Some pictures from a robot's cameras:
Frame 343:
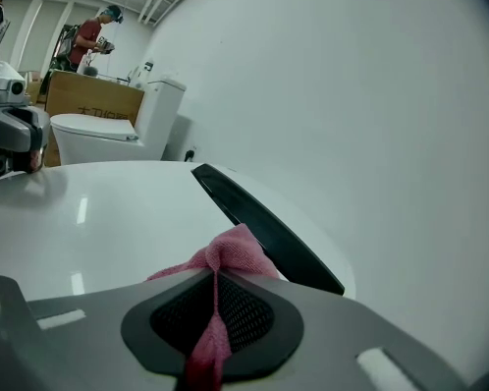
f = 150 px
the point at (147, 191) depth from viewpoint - 172 mm.
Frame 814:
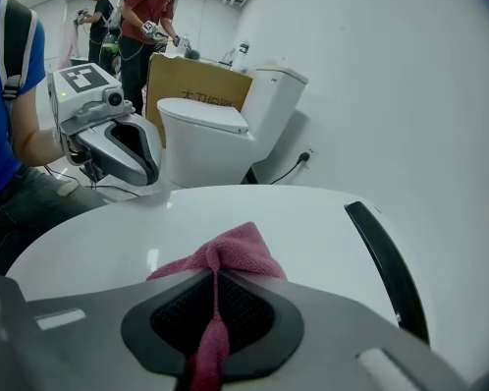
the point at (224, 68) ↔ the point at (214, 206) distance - 962 mm.
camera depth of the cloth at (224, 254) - 107 mm.
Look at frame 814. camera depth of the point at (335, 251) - 175 mm.
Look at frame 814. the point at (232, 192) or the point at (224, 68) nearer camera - The point at (232, 192).
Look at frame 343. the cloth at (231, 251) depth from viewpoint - 107 mm.
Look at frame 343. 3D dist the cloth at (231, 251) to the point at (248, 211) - 106 mm.
